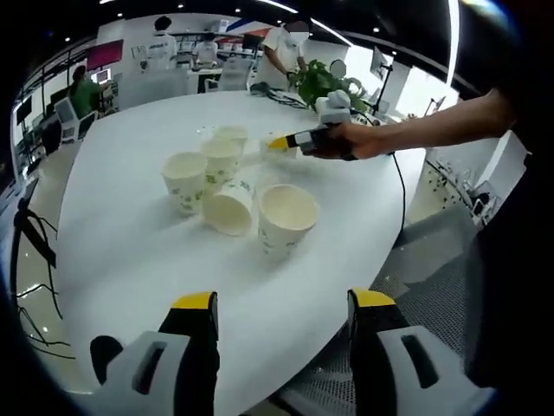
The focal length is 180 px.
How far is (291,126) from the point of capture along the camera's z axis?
0.671 meters

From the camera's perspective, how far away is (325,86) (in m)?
0.666

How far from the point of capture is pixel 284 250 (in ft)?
0.785

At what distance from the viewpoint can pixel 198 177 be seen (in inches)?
9.24

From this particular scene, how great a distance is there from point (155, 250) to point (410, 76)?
19.572 feet

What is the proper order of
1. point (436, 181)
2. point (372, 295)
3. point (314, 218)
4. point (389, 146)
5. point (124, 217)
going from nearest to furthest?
point (372, 295), point (314, 218), point (124, 217), point (389, 146), point (436, 181)

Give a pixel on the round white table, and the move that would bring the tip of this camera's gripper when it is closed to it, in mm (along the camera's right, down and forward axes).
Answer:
[130,251], offset (-227, 18, 76)

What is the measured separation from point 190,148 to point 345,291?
0.473 m

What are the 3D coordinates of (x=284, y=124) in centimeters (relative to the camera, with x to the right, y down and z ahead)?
(1.1, -32.7, 67.6)

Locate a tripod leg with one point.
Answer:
(35, 234)

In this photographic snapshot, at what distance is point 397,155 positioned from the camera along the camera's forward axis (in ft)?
2.656

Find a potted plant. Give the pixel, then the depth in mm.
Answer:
(325, 82), 662 mm

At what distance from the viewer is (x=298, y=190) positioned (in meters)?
0.238

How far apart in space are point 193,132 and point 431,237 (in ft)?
2.315

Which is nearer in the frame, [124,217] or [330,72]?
[124,217]

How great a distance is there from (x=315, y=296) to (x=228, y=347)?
0.442ft

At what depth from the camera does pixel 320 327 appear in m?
0.199

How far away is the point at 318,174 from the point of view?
454mm

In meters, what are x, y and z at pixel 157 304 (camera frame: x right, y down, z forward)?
(-0.158, 0.124, 0.167)

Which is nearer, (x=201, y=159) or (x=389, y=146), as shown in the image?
(x=201, y=159)

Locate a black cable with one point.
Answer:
(403, 191)
